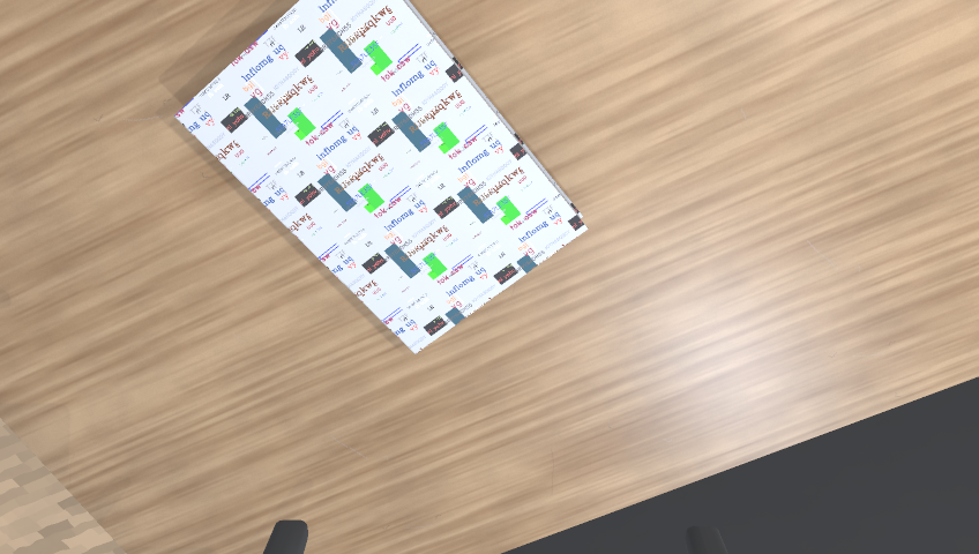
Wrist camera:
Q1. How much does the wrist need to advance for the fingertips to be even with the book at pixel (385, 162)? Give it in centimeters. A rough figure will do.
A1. 29 cm

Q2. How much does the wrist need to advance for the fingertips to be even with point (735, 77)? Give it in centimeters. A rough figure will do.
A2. 33 cm

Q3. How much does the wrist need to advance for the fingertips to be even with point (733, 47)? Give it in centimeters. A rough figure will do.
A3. 33 cm

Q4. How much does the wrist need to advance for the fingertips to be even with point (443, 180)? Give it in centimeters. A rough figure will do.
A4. 30 cm

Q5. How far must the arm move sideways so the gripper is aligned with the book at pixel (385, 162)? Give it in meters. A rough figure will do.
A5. left by 0.06 m

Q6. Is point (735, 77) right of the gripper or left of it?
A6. right

